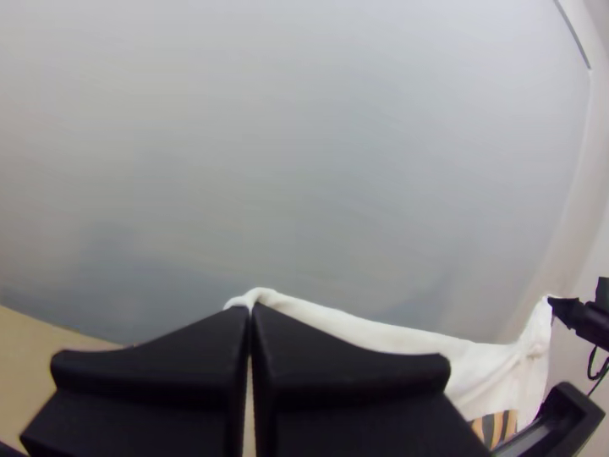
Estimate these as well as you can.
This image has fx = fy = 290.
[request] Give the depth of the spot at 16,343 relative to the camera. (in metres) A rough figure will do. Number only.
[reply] 0.21
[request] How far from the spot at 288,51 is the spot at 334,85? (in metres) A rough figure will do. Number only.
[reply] 0.09
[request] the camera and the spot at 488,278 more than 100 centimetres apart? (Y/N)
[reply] N
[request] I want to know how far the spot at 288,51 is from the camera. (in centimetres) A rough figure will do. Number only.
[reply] 36
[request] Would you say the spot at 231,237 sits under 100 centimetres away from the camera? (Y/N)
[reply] Y
